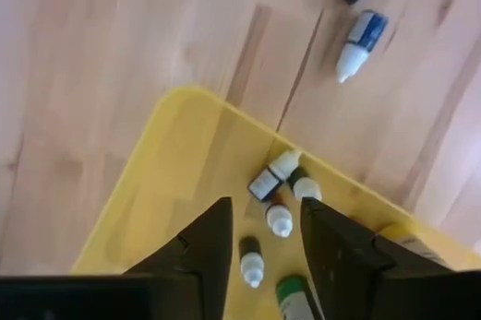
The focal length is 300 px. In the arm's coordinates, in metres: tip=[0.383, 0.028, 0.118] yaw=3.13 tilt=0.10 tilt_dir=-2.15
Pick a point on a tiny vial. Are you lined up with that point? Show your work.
Tiny vial: at (275, 173)
Going straight down, the gripper lands at: (249, 141)
Error right in the image ≈ 0.018 m
Error up in the image ≈ -0.021 m
Image right, in the arm's axes = (cos(yaw), sin(yaw)) = (cos(3.13), sin(3.13)) = (-1.000, 0.012)
Image up, in the arm's axes = (-sin(yaw), cos(yaw)) = (-0.012, -1.000)
Move = error right × image right + error up × image up = 0.018 × (-1.000, 0.012) + (-0.021) × (-0.012, -1.000) = (-0.018, 0.021) m
New position = tip + move = (0.383, 0.028) + (-0.018, 0.021) = (0.365, 0.049) m
Length of the move = √((-0.018)² + 0.021²) = 0.028 m
Lined up (within 0.02 m)? 0.028 ≥ 0.02, so no
